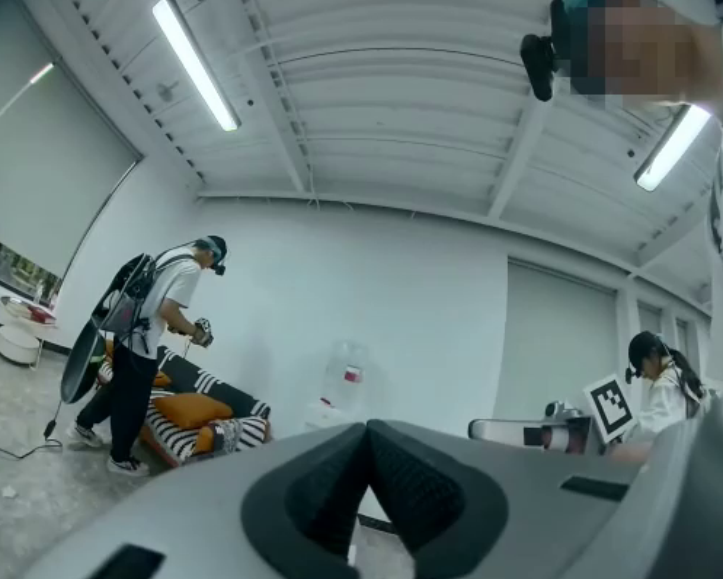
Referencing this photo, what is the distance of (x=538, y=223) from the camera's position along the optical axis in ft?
5.69

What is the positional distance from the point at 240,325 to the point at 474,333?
2062 mm

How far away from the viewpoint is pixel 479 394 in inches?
54.86

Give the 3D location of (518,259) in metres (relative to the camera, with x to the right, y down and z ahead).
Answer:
(1.573, -0.321, 1.933)

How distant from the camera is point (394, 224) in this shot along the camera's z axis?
2.14 meters

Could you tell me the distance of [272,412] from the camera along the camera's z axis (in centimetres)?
151.5

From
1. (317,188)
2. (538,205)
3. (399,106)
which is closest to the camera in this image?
(399,106)

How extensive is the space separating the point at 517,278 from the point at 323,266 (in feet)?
6.16

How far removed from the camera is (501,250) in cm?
188.1

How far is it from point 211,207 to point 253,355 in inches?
94.62

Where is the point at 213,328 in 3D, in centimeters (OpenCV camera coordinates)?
(-148.5, 36.8, 192.6)

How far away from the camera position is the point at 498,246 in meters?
1.90

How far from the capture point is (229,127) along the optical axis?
4.618ft

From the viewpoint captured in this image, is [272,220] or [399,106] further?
[272,220]

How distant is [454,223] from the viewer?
206.6cm

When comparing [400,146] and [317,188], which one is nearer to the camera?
[400,146]

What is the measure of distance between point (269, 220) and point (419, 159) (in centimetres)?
174.4

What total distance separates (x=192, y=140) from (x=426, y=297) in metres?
3.19

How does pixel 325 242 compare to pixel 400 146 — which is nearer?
pixel 400 146

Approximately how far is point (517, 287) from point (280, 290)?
2.25 metres

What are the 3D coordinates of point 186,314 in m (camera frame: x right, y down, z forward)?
(-1.931, 0.254, 2.040)

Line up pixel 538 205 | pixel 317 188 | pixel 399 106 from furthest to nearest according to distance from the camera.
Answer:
pixel 317 188, pixel 538 205, pixel 399 106

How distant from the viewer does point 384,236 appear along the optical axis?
2096 mm
